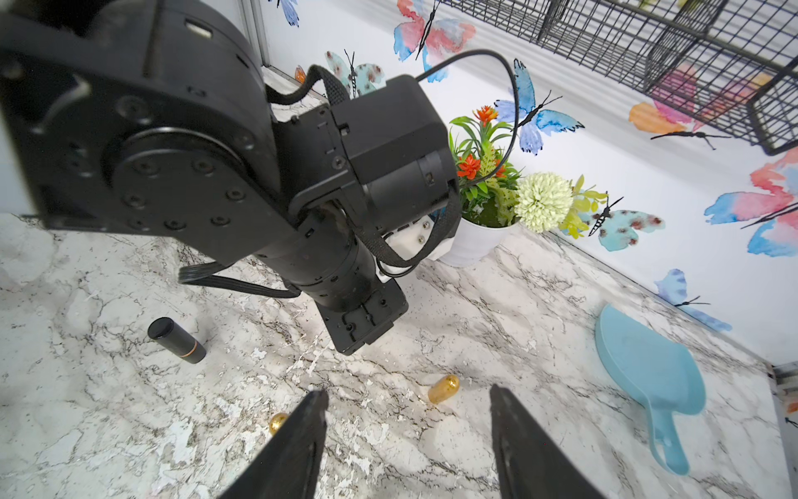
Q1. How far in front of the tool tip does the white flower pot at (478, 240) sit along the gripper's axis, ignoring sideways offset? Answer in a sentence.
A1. The gripper's remaining advance to be level with the white flower pot at (478, 240) is 263 millimeters.

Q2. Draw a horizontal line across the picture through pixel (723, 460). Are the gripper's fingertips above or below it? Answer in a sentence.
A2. In the picture, the gripper's fingertips are above pixel (723, 460).

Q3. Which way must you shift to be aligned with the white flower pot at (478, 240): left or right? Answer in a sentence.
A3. To line up with the white flower pot at (478, 240), the gripper must shift right.

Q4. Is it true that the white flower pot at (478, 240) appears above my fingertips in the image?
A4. Yes.

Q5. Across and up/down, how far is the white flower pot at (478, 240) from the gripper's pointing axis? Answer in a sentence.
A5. To line the gripper up with the white flower pot at (478, 240) in its own frame, it should move 96 millimeters right and 64 millimeters down.

